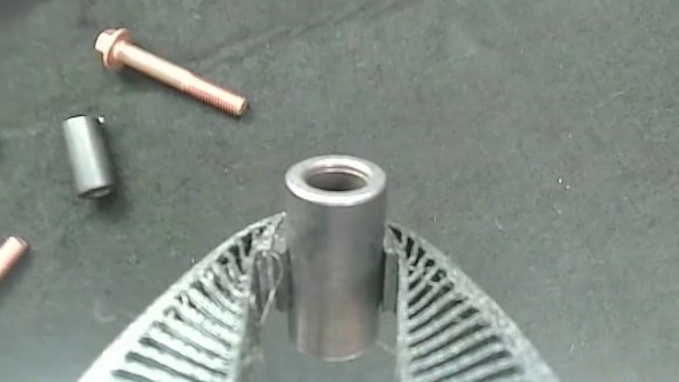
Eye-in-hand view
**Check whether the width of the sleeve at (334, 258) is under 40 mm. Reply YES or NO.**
YES

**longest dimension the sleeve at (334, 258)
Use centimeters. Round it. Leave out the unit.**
4

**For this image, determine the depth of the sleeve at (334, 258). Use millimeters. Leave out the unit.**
116

